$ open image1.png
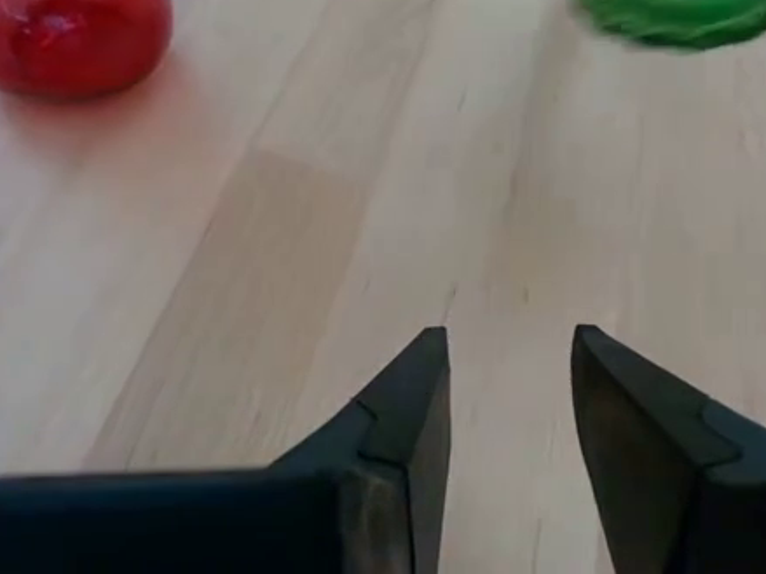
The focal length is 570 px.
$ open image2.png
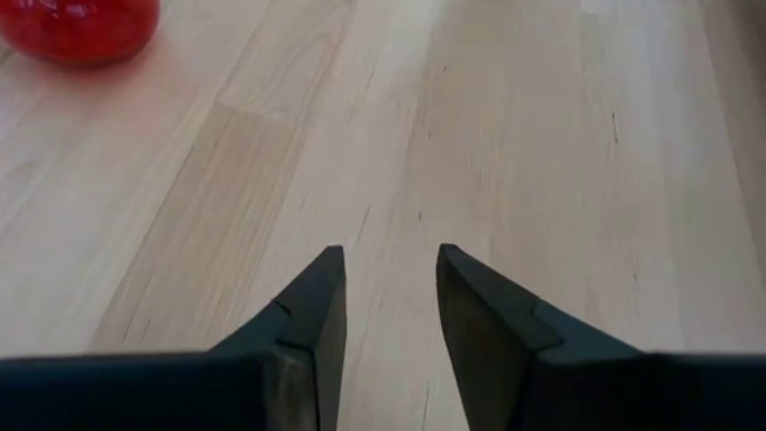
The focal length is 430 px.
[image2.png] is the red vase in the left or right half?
left
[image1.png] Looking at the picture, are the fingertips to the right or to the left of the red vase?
right
